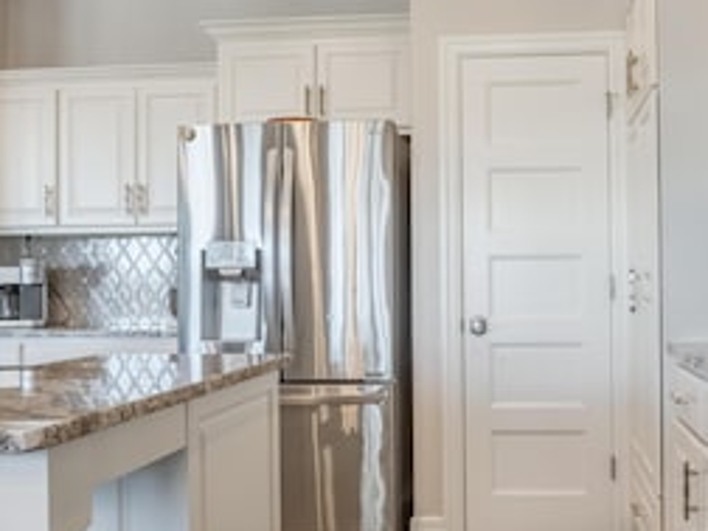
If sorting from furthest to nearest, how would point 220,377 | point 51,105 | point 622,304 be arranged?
point 51,105, point 622,304, point 220,377

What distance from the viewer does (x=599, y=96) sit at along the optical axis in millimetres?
3576

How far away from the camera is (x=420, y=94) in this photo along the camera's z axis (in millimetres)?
3783

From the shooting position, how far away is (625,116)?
3509 millimetres

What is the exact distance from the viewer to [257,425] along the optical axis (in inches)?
90.1

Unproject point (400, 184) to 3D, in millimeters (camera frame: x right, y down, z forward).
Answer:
(221, -356, 3851)

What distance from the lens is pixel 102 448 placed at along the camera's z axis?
1.51 m

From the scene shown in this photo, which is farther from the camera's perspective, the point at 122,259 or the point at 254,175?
the point at 122,259

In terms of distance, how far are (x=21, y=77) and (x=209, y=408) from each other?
3445 mm

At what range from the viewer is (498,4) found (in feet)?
12.4

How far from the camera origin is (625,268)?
138 inches

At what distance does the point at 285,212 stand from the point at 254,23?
104cm

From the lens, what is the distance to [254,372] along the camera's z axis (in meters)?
2.25

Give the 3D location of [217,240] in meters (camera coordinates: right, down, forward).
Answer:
(-0.56, -0.11, 3.93)

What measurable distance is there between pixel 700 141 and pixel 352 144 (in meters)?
1.52

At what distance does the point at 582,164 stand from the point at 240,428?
2.04 m

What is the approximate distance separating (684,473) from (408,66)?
2.37 m

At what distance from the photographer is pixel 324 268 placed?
379 centimetres

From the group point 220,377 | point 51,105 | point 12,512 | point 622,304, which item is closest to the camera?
point 12,512

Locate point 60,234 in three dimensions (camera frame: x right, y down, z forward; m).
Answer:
(-1.54, -0.16, 5.03)

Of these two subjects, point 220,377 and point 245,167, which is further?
point 245,167

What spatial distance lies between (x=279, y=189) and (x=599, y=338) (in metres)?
1.50

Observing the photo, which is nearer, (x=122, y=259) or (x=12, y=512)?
(x=12, y=512)
